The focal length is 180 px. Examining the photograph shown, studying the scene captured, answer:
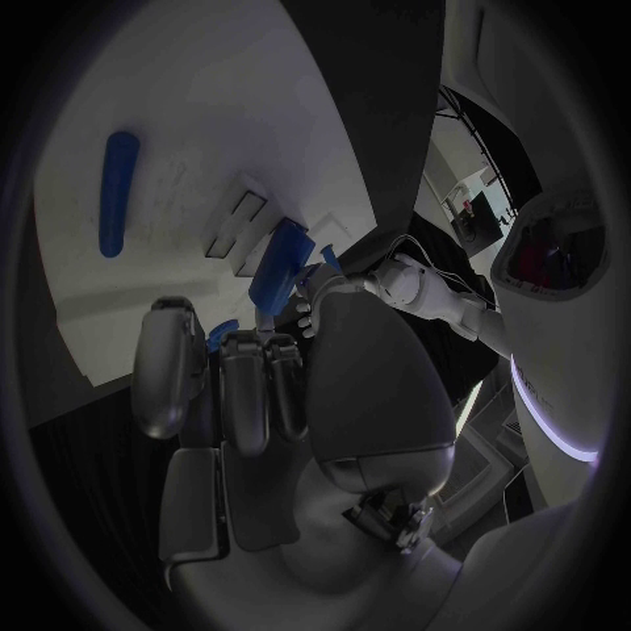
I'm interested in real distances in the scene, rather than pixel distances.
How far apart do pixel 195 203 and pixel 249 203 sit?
3.3 centimetres

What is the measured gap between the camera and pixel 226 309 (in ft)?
0.83

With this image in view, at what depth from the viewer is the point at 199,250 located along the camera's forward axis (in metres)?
0.12

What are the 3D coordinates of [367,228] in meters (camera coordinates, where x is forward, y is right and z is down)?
(0.292, 0.101, -0.124)

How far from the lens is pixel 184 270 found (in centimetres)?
12.5

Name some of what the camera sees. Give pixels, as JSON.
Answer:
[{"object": "block", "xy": [279, 267]}]

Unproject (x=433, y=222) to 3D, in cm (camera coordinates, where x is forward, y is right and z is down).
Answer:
(118.7, 101.1, -61.2)

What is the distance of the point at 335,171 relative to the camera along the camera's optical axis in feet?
0.43

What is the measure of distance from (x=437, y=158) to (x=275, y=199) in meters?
1.60

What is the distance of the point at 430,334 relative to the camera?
115.1 cm

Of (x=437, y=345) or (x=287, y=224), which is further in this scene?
(x=437, y=345)

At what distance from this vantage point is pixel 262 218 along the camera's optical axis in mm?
116

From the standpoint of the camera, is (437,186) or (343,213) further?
(437,186)

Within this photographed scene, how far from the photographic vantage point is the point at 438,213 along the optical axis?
3.828 feet

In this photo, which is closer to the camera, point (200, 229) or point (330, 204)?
point (200, 229)

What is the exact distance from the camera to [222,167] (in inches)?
3.01

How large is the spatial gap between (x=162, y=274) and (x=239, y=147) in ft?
0.32

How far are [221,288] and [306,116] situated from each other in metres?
0.17
